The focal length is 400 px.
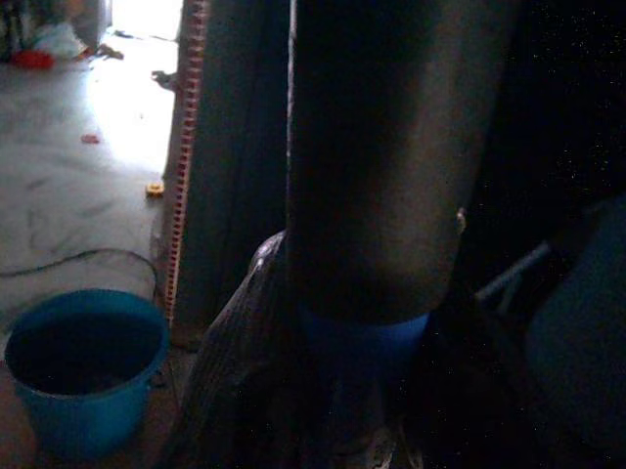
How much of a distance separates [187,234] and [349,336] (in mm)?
889

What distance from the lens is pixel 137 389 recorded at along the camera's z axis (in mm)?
695

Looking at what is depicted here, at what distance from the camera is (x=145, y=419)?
2.844ft

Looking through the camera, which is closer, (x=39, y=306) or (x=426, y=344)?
(x=426, y=344)

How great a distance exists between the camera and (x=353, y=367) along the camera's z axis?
64 millimetres

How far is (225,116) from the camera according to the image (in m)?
0.79

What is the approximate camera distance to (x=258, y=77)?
75.1 centimetres

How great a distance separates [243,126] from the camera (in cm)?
80.2

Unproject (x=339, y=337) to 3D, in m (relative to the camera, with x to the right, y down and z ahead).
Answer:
(0.004, 0.017, 0.062)

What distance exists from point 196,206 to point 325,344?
0.85 metres

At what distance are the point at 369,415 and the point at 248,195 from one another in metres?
0.82

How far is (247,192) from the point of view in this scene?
86.6 centimetres

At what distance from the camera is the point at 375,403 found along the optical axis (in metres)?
0.07

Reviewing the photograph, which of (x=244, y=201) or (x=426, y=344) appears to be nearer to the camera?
(x=426, y=344)

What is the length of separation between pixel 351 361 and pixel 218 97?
0.78 meters

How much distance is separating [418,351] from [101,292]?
0.87m

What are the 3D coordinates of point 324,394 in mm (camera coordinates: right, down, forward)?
(2, 28, 69)

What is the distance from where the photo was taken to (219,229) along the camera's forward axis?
3.011ft

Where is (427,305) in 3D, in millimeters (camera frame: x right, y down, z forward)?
(17, 11, 60)

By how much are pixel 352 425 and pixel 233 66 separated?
30.19 inches
